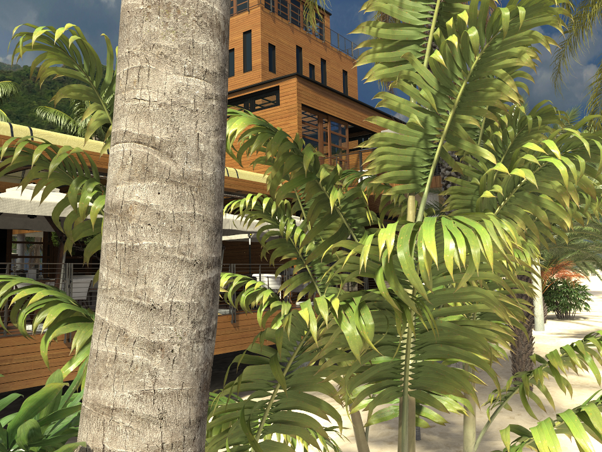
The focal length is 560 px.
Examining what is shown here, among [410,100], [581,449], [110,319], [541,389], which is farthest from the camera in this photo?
[541,389]

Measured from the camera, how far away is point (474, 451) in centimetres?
537

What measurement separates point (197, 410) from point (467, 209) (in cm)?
437

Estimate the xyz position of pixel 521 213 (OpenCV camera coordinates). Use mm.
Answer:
(1439, -79, 3670)

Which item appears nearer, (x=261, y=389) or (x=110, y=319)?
(x=110, y=319)

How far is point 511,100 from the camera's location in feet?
11.8

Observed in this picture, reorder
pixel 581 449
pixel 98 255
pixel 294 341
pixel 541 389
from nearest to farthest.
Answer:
pixel 581 449 → pixel 294 341 → pixel 541 389 → pixel 98 255

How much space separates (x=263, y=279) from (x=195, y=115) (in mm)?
11875

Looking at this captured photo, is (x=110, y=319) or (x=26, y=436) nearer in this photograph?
(x=110, y=319)

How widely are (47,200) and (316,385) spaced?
6228 millimetres

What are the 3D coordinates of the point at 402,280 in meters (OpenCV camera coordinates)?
(0.48, 0.26, 2.67)

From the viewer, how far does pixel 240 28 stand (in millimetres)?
30406

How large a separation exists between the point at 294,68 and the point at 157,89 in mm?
31252

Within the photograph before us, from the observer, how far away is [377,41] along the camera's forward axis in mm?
3634

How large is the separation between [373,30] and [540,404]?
12.7 feet

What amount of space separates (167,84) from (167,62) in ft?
0.24

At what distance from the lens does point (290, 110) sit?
17.7 m

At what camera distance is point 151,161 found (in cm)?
175

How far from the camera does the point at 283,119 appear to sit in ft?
58.7

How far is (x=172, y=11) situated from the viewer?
5.95 ft

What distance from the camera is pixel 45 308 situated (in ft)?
10.1

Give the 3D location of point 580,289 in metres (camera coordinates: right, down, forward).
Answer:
(14.41, 3.25, 29.16)

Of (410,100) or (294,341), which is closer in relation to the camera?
(294,341)
